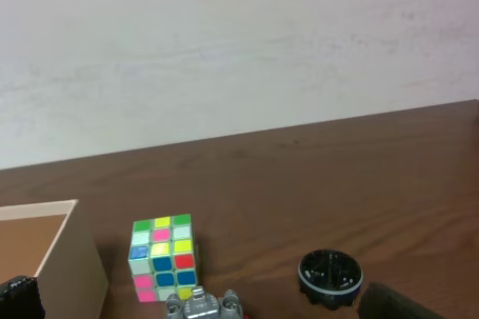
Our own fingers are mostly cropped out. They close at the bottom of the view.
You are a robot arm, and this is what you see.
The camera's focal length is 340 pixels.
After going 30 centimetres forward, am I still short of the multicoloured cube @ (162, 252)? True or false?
False
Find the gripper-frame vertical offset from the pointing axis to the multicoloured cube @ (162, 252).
9.9 centimetres down
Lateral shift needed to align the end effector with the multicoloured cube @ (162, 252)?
2.9 centimetres left
